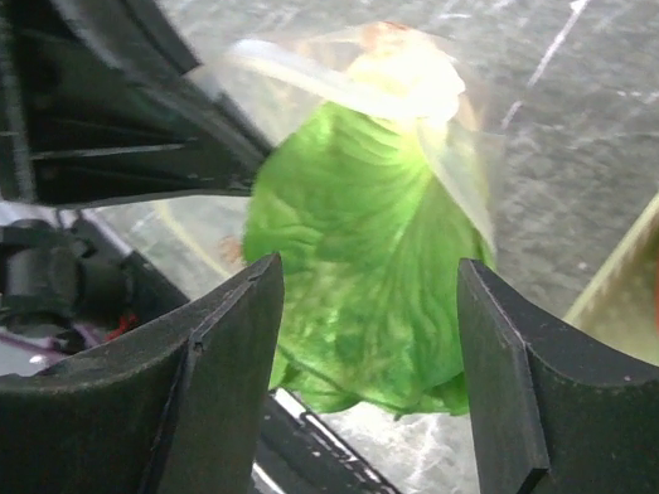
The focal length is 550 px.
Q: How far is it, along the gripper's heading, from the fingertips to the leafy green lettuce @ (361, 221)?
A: 3.9 centimetres
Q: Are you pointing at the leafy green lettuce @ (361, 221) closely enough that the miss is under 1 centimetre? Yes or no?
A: No
